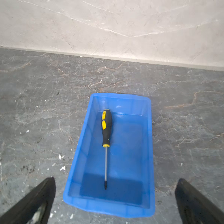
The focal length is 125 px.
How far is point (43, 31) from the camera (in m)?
0.447
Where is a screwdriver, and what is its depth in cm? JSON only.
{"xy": [106, 136], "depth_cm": 27.0}
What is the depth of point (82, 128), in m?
0.236
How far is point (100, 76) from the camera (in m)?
0.393
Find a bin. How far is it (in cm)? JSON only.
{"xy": [150, 155], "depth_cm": 20.7}
